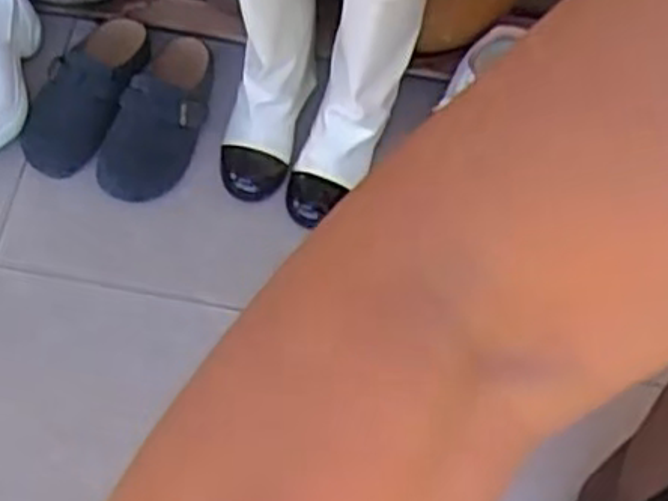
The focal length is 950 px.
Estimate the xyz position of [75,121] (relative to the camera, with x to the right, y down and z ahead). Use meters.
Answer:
(-0.313, -0.157, 1.132)

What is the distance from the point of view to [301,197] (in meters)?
1.174

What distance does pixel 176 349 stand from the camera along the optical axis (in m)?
1.091

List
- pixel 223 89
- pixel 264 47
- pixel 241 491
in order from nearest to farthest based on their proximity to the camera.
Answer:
pixel 241 491 → pixel 264 47 → pixel 223 89

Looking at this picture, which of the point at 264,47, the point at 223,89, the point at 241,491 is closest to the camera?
the point at 241,491

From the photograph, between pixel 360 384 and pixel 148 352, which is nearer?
pixel 360 384

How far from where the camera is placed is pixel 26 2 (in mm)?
1200

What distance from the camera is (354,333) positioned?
201mm

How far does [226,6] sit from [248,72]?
0.192 m

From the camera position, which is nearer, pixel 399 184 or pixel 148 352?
pixel 399 184

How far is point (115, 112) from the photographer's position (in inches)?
44.48

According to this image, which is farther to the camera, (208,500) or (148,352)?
(148,352)

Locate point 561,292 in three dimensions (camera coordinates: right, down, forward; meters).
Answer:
(0.046, 0.008, 0.200)

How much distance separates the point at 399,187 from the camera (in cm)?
21.3

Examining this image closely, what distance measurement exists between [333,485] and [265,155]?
3.241 feet

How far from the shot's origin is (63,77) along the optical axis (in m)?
1.140

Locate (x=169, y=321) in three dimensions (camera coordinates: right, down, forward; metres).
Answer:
(-0.190, 0.081, 1.094)

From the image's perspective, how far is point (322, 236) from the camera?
0.725 ft

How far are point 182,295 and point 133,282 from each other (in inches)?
2.41

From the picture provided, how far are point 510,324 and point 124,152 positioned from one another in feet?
3.241

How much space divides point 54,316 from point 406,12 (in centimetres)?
51.0

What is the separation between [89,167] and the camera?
3.718ft

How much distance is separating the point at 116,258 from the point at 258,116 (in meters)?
0.243
